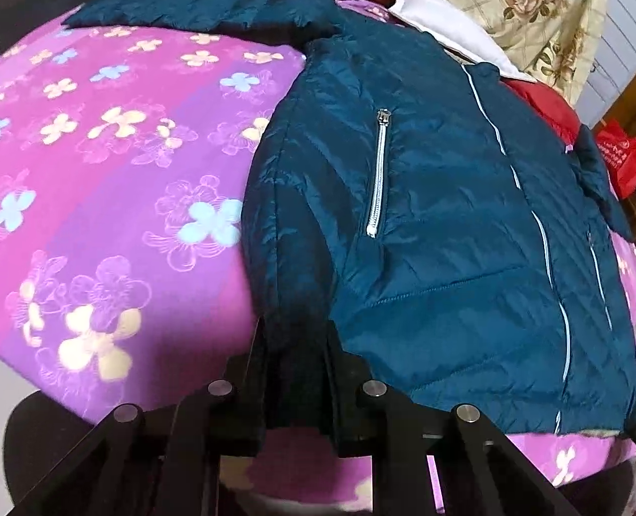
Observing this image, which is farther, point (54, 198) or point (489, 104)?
point (489, 104)

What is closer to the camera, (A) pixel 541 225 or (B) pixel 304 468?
(B) pixel 304 468

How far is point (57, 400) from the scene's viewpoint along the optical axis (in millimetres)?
100

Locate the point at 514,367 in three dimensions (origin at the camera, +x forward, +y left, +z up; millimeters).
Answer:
(146, -116, -64)

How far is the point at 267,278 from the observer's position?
0.12m

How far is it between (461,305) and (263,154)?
142 mm

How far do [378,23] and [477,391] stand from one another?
1.665 feet

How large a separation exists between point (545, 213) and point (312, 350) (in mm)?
305

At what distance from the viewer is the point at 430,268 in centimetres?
16.0

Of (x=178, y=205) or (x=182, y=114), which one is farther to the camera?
(x=182, y=114)

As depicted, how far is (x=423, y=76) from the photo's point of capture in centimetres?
32.0

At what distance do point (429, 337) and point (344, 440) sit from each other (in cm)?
9.1

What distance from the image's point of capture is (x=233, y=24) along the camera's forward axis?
29.7 centimetres

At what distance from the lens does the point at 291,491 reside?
117mm

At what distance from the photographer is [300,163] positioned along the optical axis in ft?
0.56

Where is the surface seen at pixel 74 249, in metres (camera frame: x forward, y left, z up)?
(0.138, 0.141, 0.005)

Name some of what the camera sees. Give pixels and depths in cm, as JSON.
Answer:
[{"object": "jacket", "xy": [424, 231], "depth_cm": 17.7}]

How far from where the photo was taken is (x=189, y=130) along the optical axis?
0.21 m
